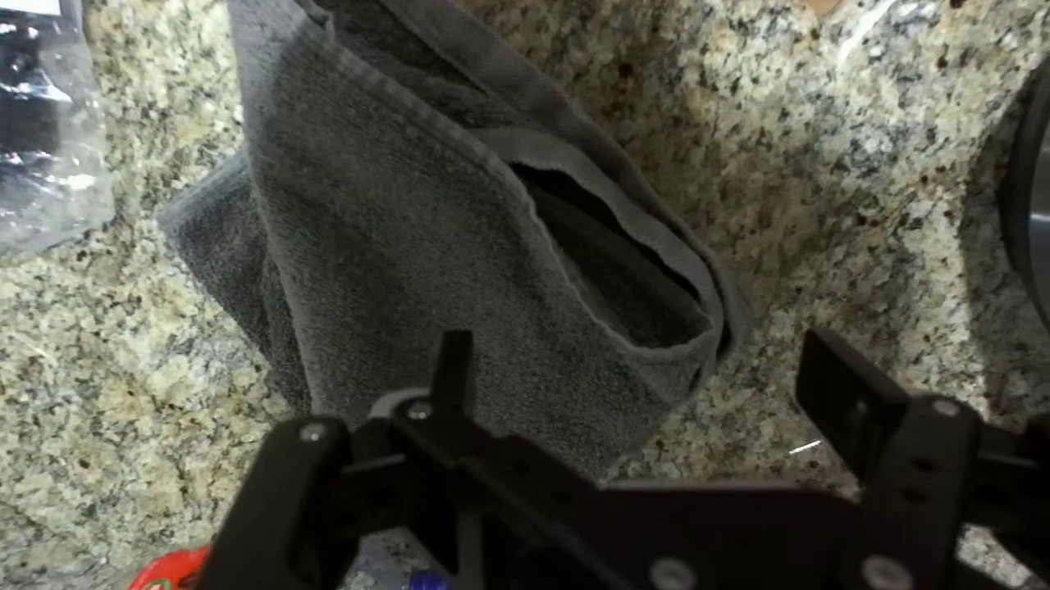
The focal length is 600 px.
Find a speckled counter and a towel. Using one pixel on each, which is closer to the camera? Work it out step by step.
Speckled counter: at (820, 180), depth ≈ 28.2 cm
Towel: at (385, 270), depth ≈ 25.2 cm
Compare the depths: 25.2 < 28.2
Closer: towel
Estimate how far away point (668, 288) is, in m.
0.244
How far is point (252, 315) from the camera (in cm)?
30.0
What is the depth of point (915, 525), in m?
0.078
